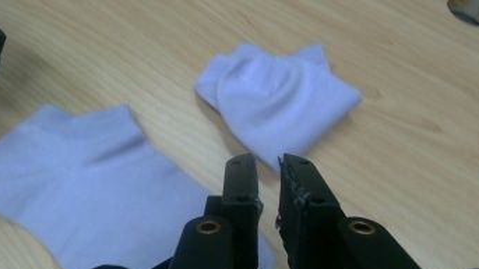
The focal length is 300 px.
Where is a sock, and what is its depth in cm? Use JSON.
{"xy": [73, 177], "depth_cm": 17.7}
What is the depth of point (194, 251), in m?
0.064
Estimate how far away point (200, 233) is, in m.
0.070
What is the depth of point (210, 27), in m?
0.254
